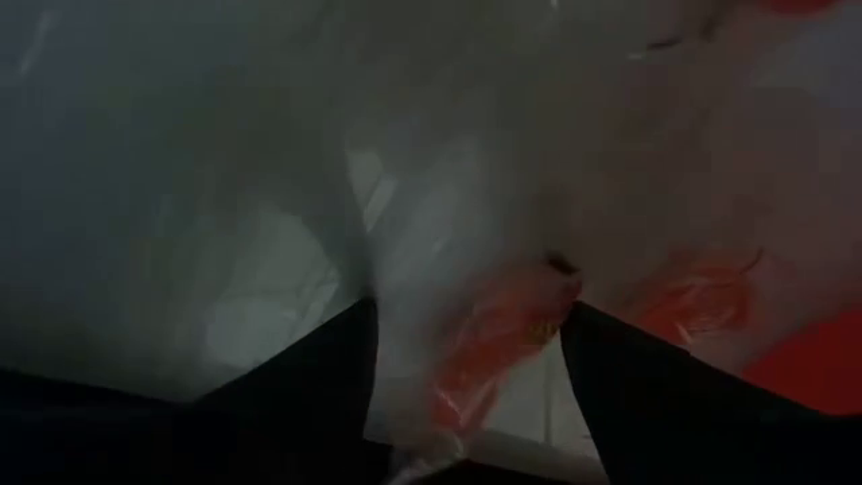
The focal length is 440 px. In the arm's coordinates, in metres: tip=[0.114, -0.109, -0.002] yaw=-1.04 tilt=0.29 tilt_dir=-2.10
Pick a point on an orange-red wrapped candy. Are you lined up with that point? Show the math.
Orange-red wrapped candy: pixel (492, 342)
Where the gripper would land: (474, 322)
Offset right in the image ≈ 0.005 m
Offset up in the image ≈ -0.006 m
Image right, in the arm's axes = (cos(yaw), sin(yaw)) = (cos(-1.04), sin(-1.04)) = (0.506, -0.862)
Image up, in the arm's axes = (-sin(yaw), cos(yaw)) = (0.862, 0.506)
Move = offset right * image right + offset up * image up = 0.005 * (0.506, -0.862) + (-0.006) * (0.862, 0.506) = (-0.003, -0.007) m
Target = tip + move = (0.114, -0.109) + (-0.003, -0.007) = (0.111, -0.116) m
Distance to move = sqrt((-0.003)^2 + (-0.007)^2) = 0.008 m
Lined up (within 0.02 m)? 0.008 < 0.02, so yes
